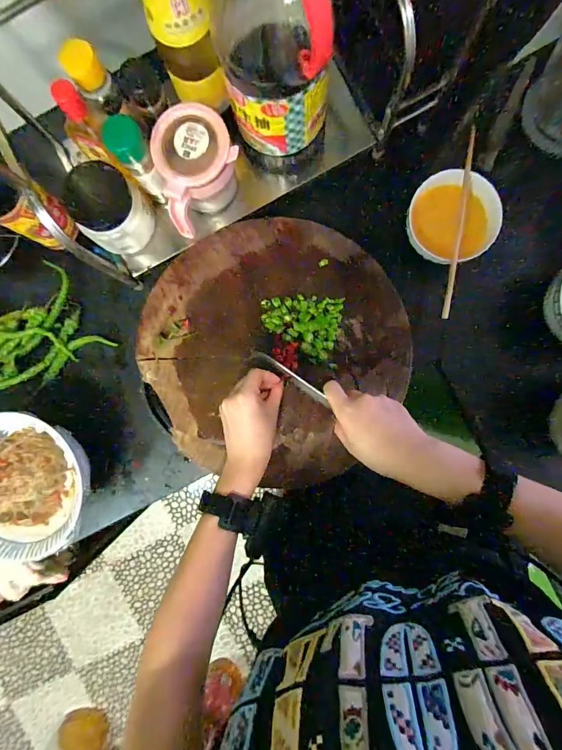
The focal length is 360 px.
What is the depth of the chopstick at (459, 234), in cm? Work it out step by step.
Edge pixels: (474, 130), (445, 320)
Physical span ≈ 23.9 cm
Span in the image = √((474 − 445)² + (320 − 130)²) = 192 px
Distance from the camera = focal length × physical span ÷ span in the image = 360 × 23.9 ÷ 192 = 44.8 cm
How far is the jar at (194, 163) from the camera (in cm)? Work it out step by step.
Edge pixels: (180, 102), (213, 214)
Physical span ≈ 14.2 cm
Span in the image = √((213 − 180)² + (214 − 102)²) = 117 px
Distance from the camera = focal length × physical span ÷ span in the image = 360 × 14.2 ÷ 117 = 43.7 cm
